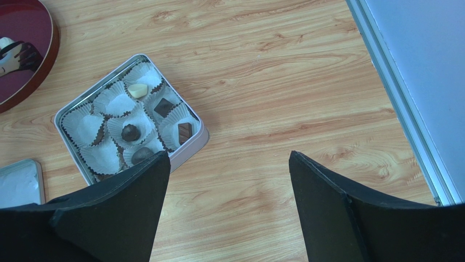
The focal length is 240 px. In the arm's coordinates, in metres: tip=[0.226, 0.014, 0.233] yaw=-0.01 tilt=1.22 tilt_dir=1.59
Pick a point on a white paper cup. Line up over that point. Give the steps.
White paper cup: at (87, 126)
Where the gripper would land: (244, 189)
Gap right in the image ≈ -0.258 m
Gap up in the image ≈ 0.103 m
Image right, in the arm's axes = (cos(yaw), sin(yaw)) = (cos(-0.01), sin(-0.01)) = (1.000, -0.010)
Image up, in the arm's axes = (-sin(yaw), cos(yaw)) = (0.010, 1.000)
Move = gap right · image right + gap up · image up = -0.258 · (1.000, -0.010) + 0.103 · (0.010, 1.000) = (-0.257, 0.106) m
Target = tip + move = (0.226, 0.014) + (-0.257, 0.106) = (-0.031, 0.120) m
Distance to move = √((-0.257)² + 0.106²) = 0.278 m
Lined up already (within 0.02 m)? 0.278 ≥ 0.02, so no
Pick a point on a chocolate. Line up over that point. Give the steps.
Chocolate: at (164, 106)
Where the gripper would land: (244, 189)
Gap right in the image ≈ -0.130 m
Gap up in the image ≈ 0.136 m
Image right, in the arm's axes = (cos(yaw), sin(yaw)) = (cos(-0.01), sin(-0.01)) = (1.000, -0.010)
Image up, in the arm's axes = (-sin(yaw), cos(yaw)) = (0.010, 1.000)
Move = gap right · image right + gap up · image up = -0.130 · (1.000, -0.010) + 0.136 · (0.010, 1.000) = (-0.129, 0.137) m
Target = tip + move = (0.226, 0.014) + (-0.129, 0.137) = (0.097, 0.151) m
Distance to move = √((-0.129)² + 0.137²) = 0.188 m
Lined up already (within 0.02 m)? 0.188 ≥ 0.02, so no
